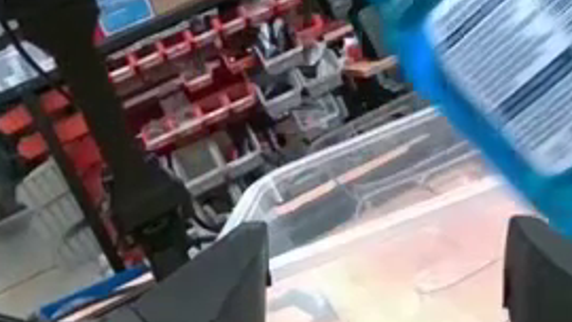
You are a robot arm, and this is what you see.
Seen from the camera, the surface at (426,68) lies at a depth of 17.8 cm.
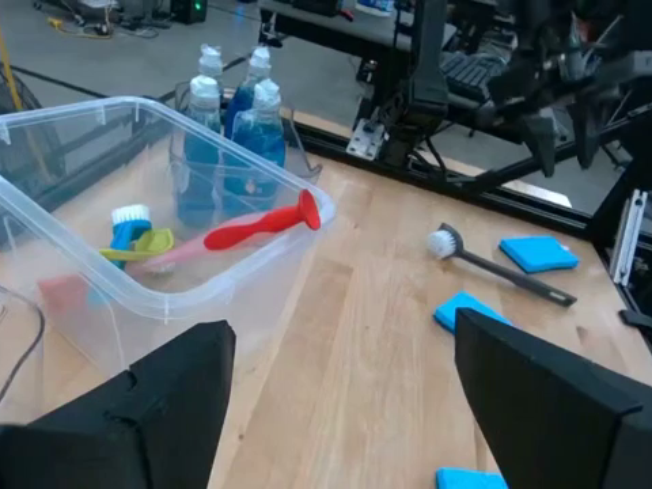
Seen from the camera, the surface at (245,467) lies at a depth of 31.2 cm.
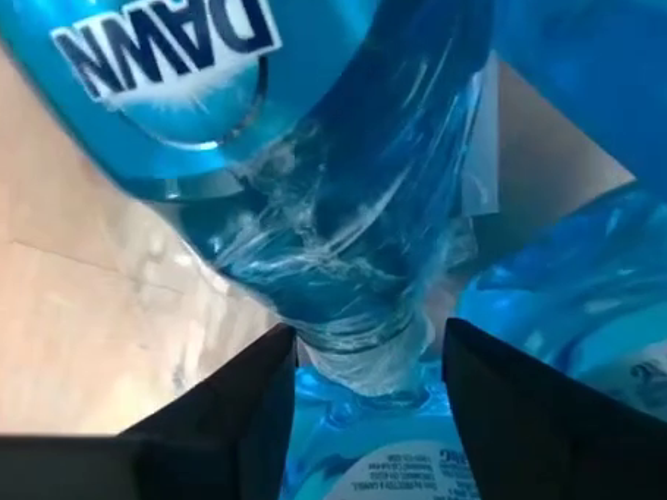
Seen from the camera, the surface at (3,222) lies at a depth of 10.2 cm.
